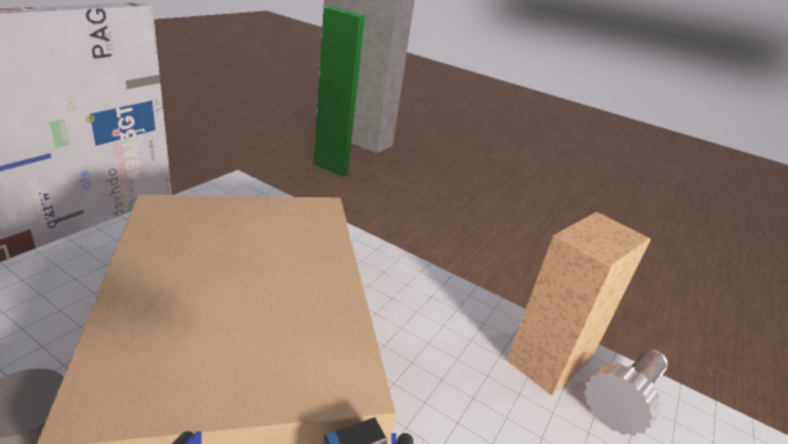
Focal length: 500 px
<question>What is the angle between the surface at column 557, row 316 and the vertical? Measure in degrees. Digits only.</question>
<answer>0</answer>
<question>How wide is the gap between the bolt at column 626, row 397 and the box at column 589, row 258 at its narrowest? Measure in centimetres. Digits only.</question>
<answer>1.5</answer>
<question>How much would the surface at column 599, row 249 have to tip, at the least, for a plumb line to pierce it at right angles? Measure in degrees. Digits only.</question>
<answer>0</answer>
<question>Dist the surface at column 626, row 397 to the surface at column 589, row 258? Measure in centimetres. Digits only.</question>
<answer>10.5</answer>
